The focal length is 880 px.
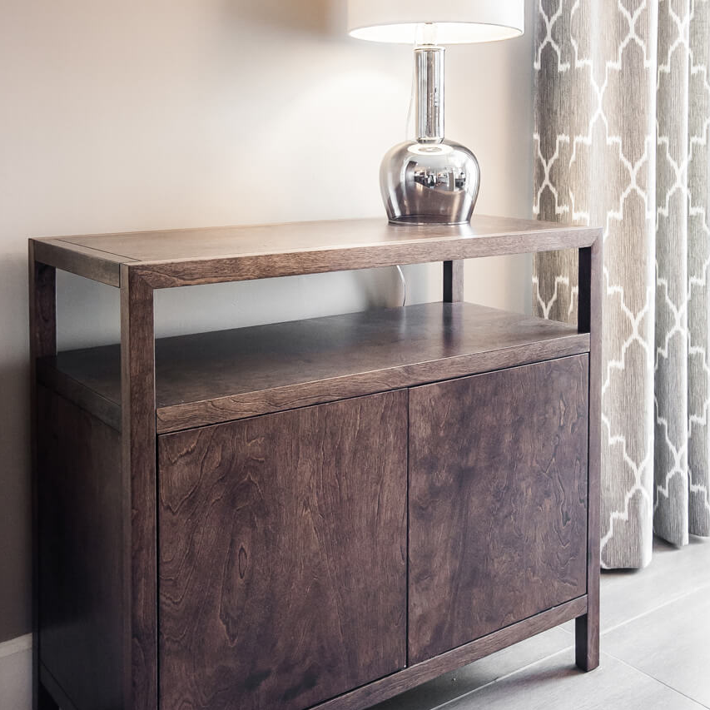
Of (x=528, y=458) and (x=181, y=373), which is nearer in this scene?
(x=181, y=373)

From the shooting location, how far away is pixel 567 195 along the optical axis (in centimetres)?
202

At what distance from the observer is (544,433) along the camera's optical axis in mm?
1563

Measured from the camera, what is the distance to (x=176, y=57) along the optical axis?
1544 millimetres

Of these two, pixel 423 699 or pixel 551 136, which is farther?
pixel 551 136

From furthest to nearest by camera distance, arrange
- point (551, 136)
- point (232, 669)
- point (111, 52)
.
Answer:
point (551, 136)
point (111, 52)
point (232, 669)

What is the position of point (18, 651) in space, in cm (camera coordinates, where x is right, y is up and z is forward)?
(-58, -51, 152)

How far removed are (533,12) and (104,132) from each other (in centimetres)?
107

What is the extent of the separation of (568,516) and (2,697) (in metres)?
1.05

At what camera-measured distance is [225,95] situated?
1608mm

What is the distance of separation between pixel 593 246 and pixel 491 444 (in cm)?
41

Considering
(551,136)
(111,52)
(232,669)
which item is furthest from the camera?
(551,136)

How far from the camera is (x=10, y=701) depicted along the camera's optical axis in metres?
1.52

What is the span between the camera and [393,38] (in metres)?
1.70

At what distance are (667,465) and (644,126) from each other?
2.79 feet

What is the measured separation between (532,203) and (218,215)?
85cm

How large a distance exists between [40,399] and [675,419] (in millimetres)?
1530

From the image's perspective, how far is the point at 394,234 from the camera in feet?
4.73

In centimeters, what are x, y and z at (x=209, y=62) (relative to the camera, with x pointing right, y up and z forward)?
(-26, 52, 158)

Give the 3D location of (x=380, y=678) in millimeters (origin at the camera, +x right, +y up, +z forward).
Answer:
(42, -522, 1410)

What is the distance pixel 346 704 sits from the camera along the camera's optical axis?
1.37m

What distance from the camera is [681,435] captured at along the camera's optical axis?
2201 millimetres

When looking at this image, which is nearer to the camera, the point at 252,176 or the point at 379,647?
the point at 379,647
